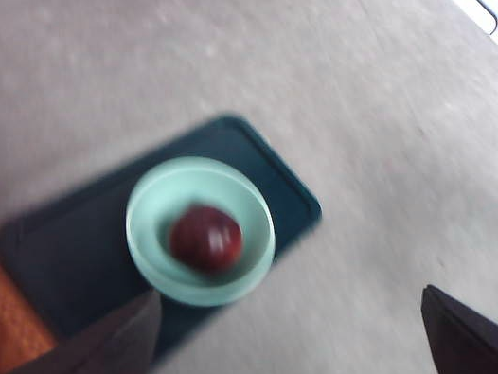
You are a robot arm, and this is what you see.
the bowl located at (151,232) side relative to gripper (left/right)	Left.
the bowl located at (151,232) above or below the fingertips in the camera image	Above.
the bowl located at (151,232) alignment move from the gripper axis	12 cm left / 9 cm down.
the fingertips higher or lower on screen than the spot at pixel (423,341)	Higher.
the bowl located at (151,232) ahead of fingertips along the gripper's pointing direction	24 cm.
